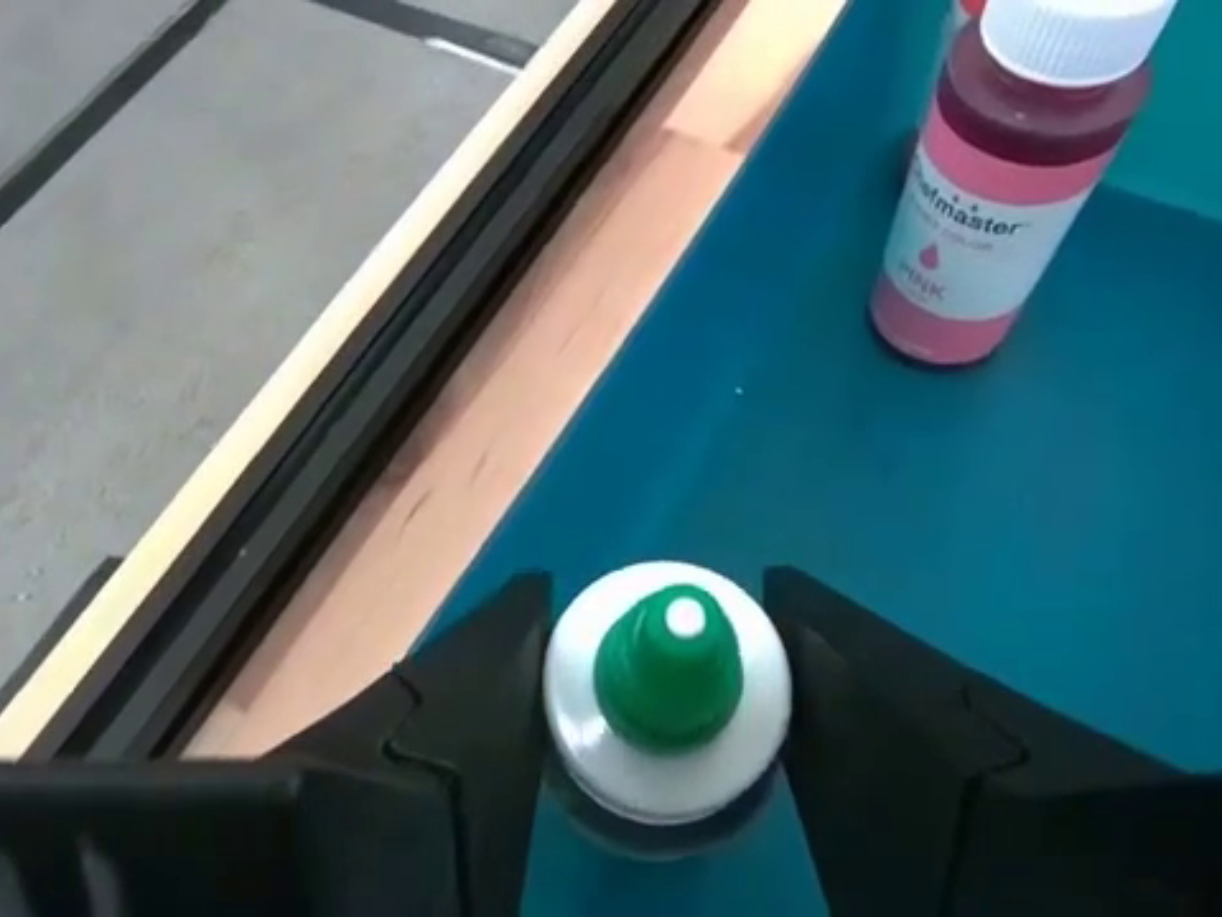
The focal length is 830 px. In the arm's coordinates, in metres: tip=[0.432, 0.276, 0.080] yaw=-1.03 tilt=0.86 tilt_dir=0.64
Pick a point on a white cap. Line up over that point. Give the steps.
White cap: pixel (589, 734)
Where the gripper would land: (664, 611)
Offset right in the picture: about -0.008 m
Offset up in the picture: about -0.020 m
Picture right, in the arm's axes = (cos(yaw), sin(yaw)) = (cos(-1.03), sin(-1.03)) = (0.515, -0.857)
Picture up, in the arm's axes = (-sin(yaw), cos(yaw)) = (0.857, 0.515)
Move = offset right * picture right + offset up * picture up = -0.008 * (0.515, -0.857) + (-0.020) * (0.857, 0.515) = (-0.021, -0.003) m
New position = tip + move = (0.432, 0.276) + (-0.021, -0.003) = (0.411, 0.273) m
Distance to move = sqrt((-0.021)^2 + (-0.003)^2) = 0.021 m
Lined up before the move (within 0.02 m)? 0.021 >= 0.02, so no
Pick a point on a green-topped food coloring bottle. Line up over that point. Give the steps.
Green-topped food coloring bottle: pixel (665, 668)
Where the gripper would land: (664, 611)
Offset right in the picture: about 0.000 m
Offset up in the picture: about -0.015 m
Picture right, in the arm's axes = (cos(yaw), sin(yaw)) = (cos(-1.03), sin(-1.03)) = (0.515, -0.857)
Picture up, in the arm's axes = (-sin(yaw), cos(yaw)) = (0.857, 0.515)
Move = offset right * picture right + offset up * picture up = 0.000 * (0.515, -0.857) + (-0.015) * (0.857, 0.515) = (-0.013, -0.008) m
New position = tip + move = (0.432, 0.276) + (-0.013, -0.008) = (0.419, 0.268) m
Distance to move = sqrt((-0.013)^2 + (-0.008)^2) = 0.015 m
Lined up before the move (within 0.02 m)? 0.015 < 0.02, so yes
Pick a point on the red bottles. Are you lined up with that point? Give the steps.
Red bottles: pixel (1004, 179)
Where the gripper would land: (664, 611)
Offset right in the picture: about 0.066 m
Offset up in the picture: about 0.084 m
Picture right, in the arm's axes = (cos(yaw), sin(yaw)) = (cos(-1.03), sin(-1.03)) = (0.515, -0.857)
Picture up, in the arm's axes = (-sin(yaw), cos(yaw)) = (0.857, 0.515)
Move = offset right * picture right + offset up * picture up = 0.066 * (0.515, -0.857) + 0.084 * (0.857, 0.515) = (0.106, -0.013) m
New position = tip + move = (0.432, 0.276) + (0.106, -0.013) = (0.538, 0.263) m
Distance to move = sqrt(0.106^2 + (-0.013)^2) = 0.107 m
Lined up (within 0.02 m)? 0.107 >= 0.02, so no
